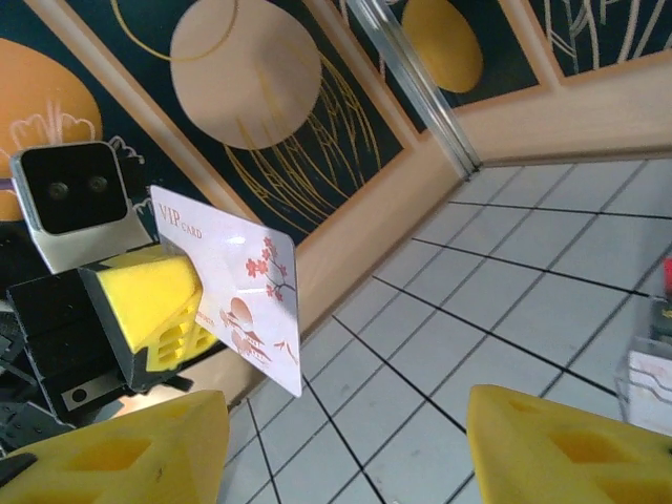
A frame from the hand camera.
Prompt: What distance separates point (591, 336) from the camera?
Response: I'd say 0.376 m.

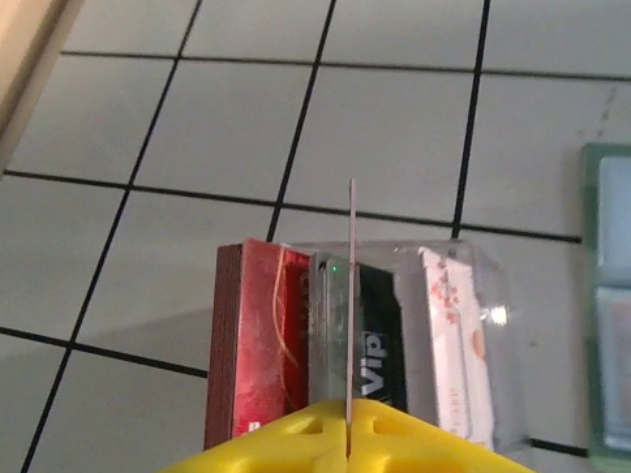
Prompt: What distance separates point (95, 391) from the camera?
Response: I'd say 0.280 m.

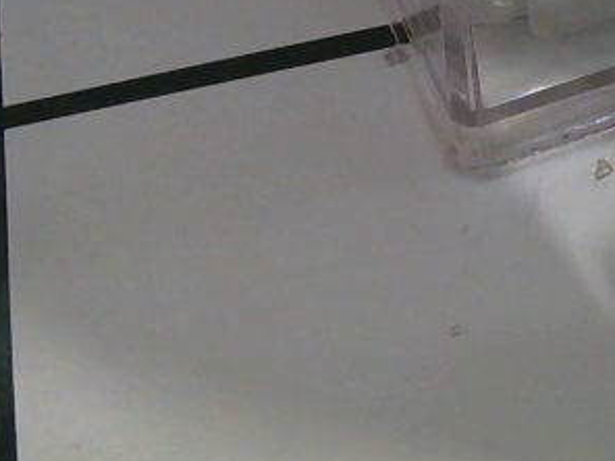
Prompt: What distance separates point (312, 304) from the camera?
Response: I'd say 0.113 m.

